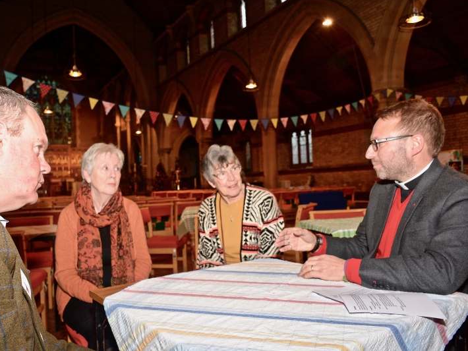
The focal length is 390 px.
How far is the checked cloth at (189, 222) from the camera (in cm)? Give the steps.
Opposite edges: (187, 206), (180, 238)
Physical size ≈ 34.1 cm
Size in pixels = √((187 - 180)² + (238 - 206)²) = 33 px
Distance from the camera = focal length · physical size / size in pixels = 390 · 34.1 / 33 = 403.0 cm
